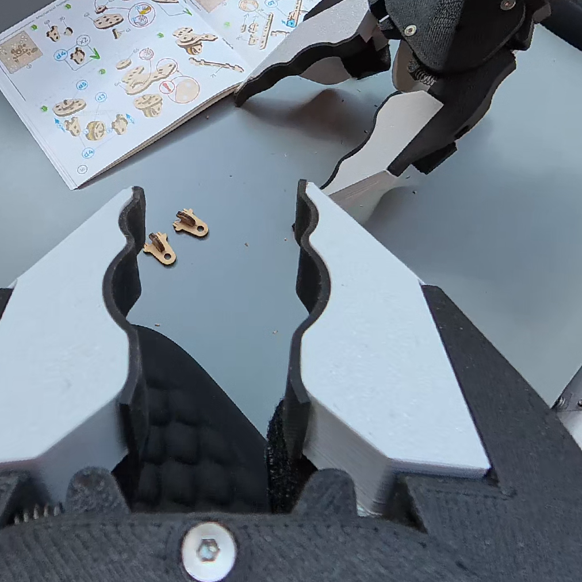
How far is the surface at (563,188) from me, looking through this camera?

It's about 324 mm away.

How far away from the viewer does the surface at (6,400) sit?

It's roughly 68 mm from the lens.

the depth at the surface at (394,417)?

Around 74 mm.

